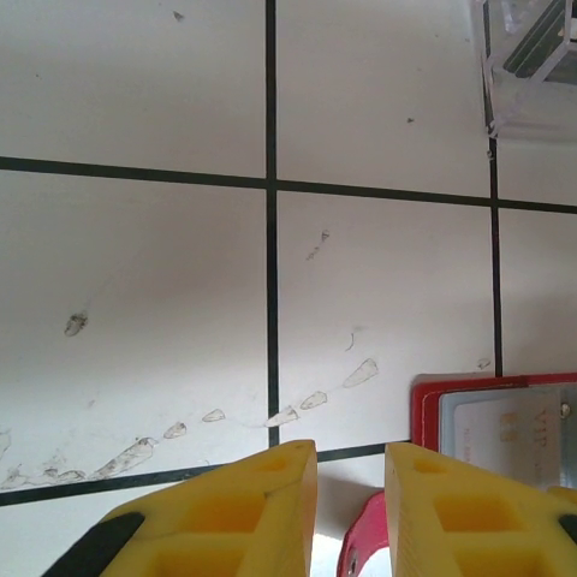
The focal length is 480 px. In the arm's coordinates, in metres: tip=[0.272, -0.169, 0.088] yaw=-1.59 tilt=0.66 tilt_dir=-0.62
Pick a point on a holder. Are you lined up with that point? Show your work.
Holder: at (424, 415)
Where the gripper would land if lowered vertically: (258, 402)
Error right in the picture ≈ 0.064 m
Error up in the picture ≈ -0.009 m
Picture right, in the arm's axes = (cos(yaw), sin(yaw)) = (cos(-1.59), sin(-1.59)) = (-0.019, -1.000)
Picture up, in the arm's axes = (-sin(yaw), cos(yaw)) = (1.000, -0.019)
Move = error right × picture right + error up × picture up = 0.064 × (-0.019, -1.000) + (-0.009) × (1.000, -0.019) = (-0.010, -0.064) m
Target = tip + move = (0.272, -0.169) + (-0.010, -0.064) = (0.262, -0.233) m
Length of the move = √((-0.010)² + (-0.064)²) = 0.065 m
Lined up (within 0.02 m)? 0.065 ≥ 0.02, so no
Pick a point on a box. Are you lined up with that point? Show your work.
Box: at (575, 90)
Where the gripper would land if lowered vertically: (258, 402)
Error right in the picture ≈ 0.123 m
Error up in the picture ≈ 0.123 m
Picture right, in the arm's axes = (cos(yaw), sin(yaw)) = (cos(-1.59), sin(-1.59)) = (-0.019, -1.000)
Picture up, in the arm's axes = (-sin(yaw), cos(yaw)) = (1.000, -0.019)
Move = error right × picture right + error up × picture up = 0.123 × (-0.019, -1.000) + 0.123 × (1.000, -0.019) = (0.121, -0.125) m
Target = tip + move = (0.272, -0.169) + (0.121, -0.125) = (0.393, -0.294) m
Length of the move = √(0.121² + (-0.125)²) = 0.174 m
Lined up (within 0.02 m)? 0.174 ≥ 0.02, so no
